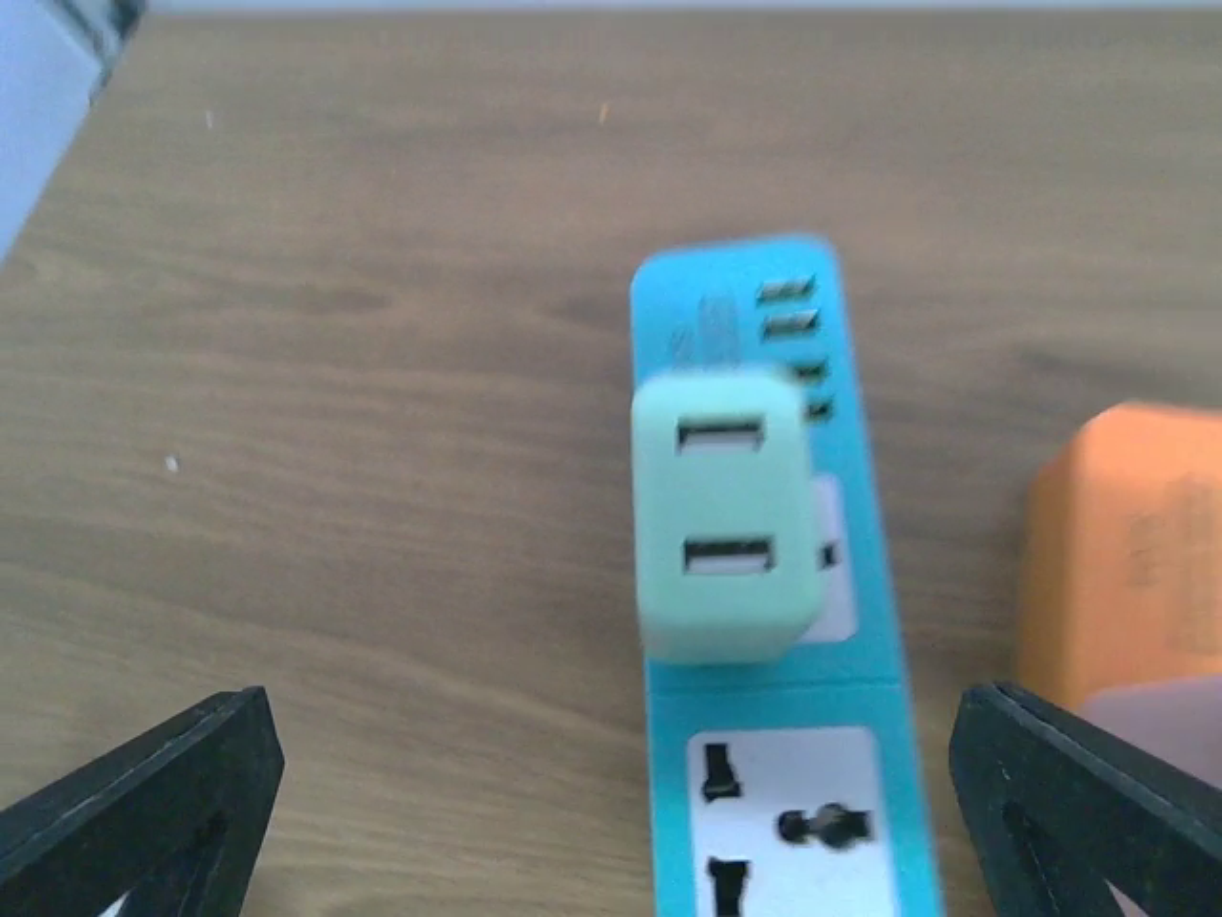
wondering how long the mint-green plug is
2.1 inches.
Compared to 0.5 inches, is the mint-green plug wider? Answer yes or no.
Yes.
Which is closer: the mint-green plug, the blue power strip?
The mint-green plug.
